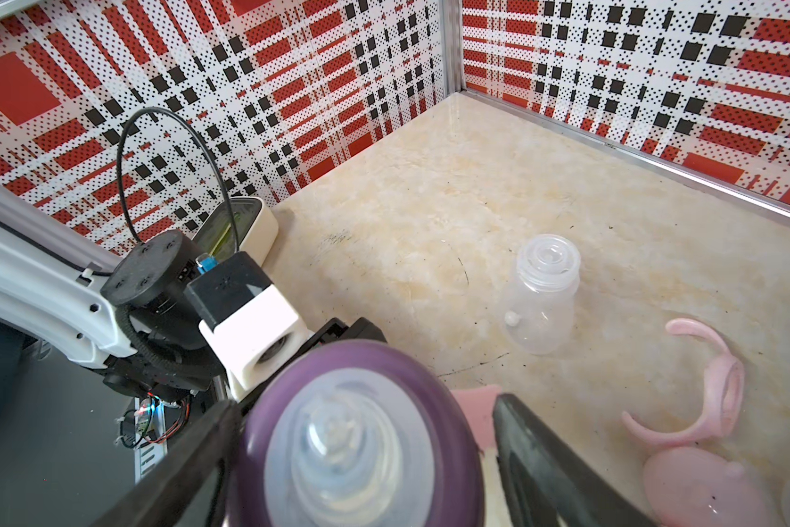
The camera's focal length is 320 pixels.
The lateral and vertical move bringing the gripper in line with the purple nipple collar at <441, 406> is 2 centimeters to the right and 1 centimeter up.
